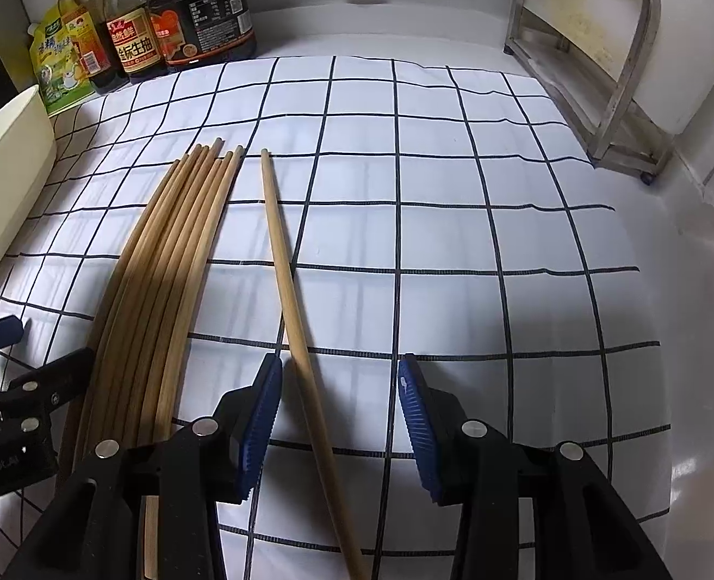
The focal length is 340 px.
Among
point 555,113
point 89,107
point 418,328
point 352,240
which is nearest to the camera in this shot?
point 418,328

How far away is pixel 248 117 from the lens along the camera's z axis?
204 mm

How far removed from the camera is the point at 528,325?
0.415 ft

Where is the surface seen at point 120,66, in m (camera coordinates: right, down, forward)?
(-0.284, -0.274, 0.261)

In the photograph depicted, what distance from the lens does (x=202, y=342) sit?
132mm

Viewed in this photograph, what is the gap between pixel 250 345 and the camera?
5.18 inches

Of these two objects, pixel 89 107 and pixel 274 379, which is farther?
pixel 89 107

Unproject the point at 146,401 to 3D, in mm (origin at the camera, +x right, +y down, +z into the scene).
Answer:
(-87, 47, 114)

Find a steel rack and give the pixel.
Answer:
[604,53]

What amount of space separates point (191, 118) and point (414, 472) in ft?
0.883

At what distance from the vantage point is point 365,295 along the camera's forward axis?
141mm

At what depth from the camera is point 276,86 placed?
8.23 inches

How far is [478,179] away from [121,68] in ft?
1.383

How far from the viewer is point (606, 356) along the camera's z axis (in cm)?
11.3

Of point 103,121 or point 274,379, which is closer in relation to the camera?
point 274,379

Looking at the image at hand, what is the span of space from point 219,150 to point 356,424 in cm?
18.3

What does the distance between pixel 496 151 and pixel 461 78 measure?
0.301 ft

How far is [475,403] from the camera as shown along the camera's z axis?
0.379 ft
